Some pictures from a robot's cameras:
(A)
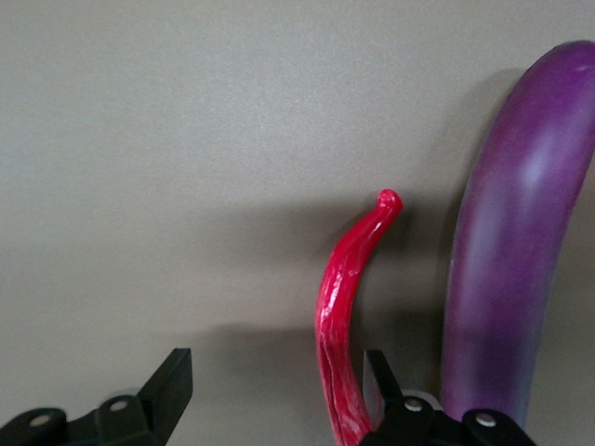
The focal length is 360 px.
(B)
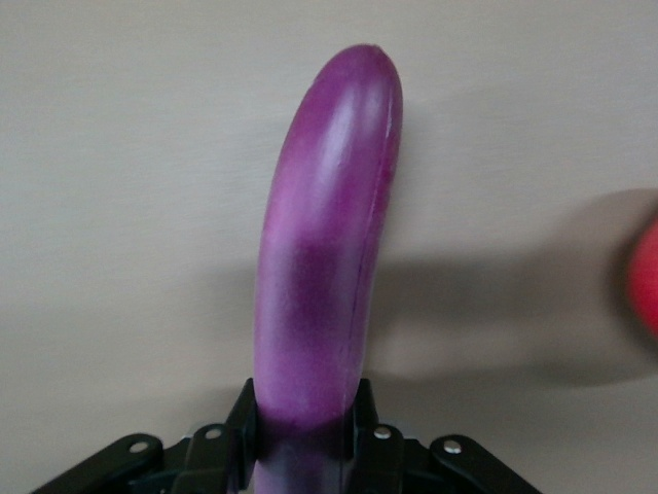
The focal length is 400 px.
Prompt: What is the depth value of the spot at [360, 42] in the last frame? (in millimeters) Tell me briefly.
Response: I'd estimate 159 mm.

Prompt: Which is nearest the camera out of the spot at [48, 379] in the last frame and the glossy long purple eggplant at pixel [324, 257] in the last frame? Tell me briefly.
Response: Looks like the glossy long purple eggplant at pixel [324, 257] in the last frame.

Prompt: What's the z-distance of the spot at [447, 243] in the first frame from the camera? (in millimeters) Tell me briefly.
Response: Somewhere near 173 mm.

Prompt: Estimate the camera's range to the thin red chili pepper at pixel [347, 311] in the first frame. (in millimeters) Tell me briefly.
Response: Roughly 162 mm.

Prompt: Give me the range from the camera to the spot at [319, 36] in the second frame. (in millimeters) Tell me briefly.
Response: 159 mm.

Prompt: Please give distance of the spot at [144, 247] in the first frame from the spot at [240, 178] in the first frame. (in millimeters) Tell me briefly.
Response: ~62 mm

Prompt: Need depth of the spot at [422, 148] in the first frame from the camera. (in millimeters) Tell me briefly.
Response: Looks like 166 mm.

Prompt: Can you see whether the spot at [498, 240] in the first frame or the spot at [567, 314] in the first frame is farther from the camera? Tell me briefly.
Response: The spot at [567, 314] in the first frame sits farther back.

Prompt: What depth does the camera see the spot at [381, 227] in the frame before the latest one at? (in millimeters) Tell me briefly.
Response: That's 166 mm.

